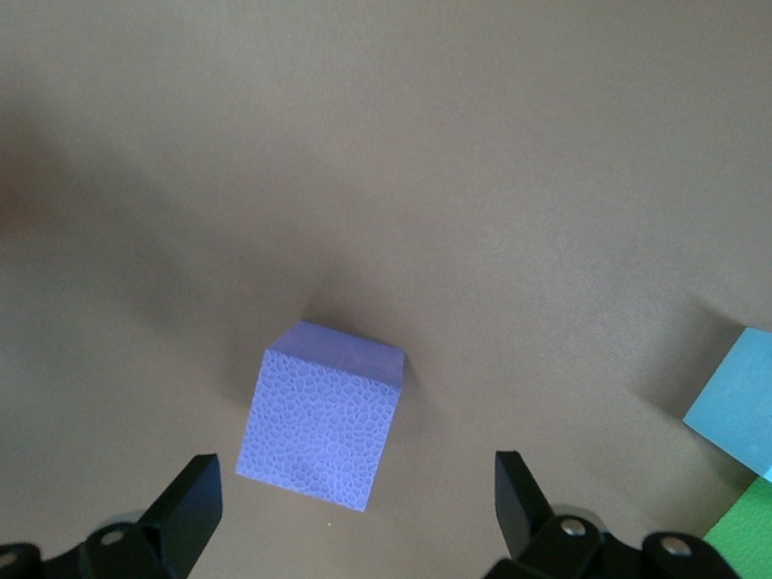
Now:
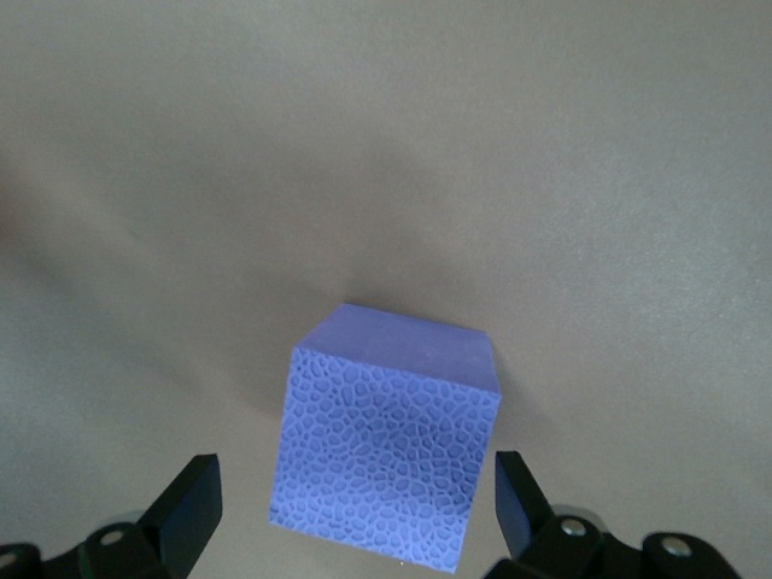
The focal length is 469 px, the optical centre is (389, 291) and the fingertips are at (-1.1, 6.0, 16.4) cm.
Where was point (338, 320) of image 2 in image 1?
[296, 332]
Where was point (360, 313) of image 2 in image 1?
[312, 329]
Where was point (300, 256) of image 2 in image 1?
[271, 283]
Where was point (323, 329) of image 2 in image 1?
[286, 338]
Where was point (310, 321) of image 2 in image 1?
[274, 332]
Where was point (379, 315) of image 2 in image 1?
[326, 331]
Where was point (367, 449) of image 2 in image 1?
[310, 422]
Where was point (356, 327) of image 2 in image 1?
[309, 339]
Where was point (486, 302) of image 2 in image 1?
[405, 327]
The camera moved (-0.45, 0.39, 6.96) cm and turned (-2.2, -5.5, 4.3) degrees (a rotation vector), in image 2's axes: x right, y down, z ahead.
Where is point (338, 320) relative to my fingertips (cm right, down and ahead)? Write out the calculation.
Match in image 1: (296, 332)
Lens distortion: small
With the camera's turn undone = (296, 332) rotated by (2.2, 5.5, -4.3) degrees = (345, 319)
Shift in x = 345 - 338 = 7 px, too small to triangulate
Depth ≈ 16.6 cm
Right of the camera = (x - centre x) * depth / focal length = (338 - 389) * 16.6 / 469 = -1.8 cm
Down from the camera = (y - centre y) * depth / focal length = (320 - 291) * 16.6 / 469 = 1.0 cm
Offset = (right, down, depth) - fingertips = (-1.8, 1.0, 16.6) - (-1.1, 6.0, 16.4) = (-0.7, -5.0, 0.2) cm
Would closing now pinch that exact spot? no
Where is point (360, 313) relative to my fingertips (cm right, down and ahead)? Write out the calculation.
Match in image 1: (312, 329)
Lens distortion: small
With the camera's turn undone = (312, 329) rotated by (2.2, 5.5, -4.3) degrees = (360, 315)
Shift in y = 315 - 313 = 2 px, too small to triangulate
Depth ≈ 18.0 cm
Right of the camera = (x - centre x) * depth / focal length = (360 - 389) * 18.0 / 469 = -1.1 cm
Down from the camera = (y - centre y) * depth / focal length = (313 - 291) * 18.0 / 469 = 0.8 cm
Offset = (right, down, depth) - fingertips = (-1.1, 0.8, 18.0) - (-1.1, 6.0, 16.4) = (0.0, -5.2, 1.6) cm
Would closing now pinch that exact spot? no
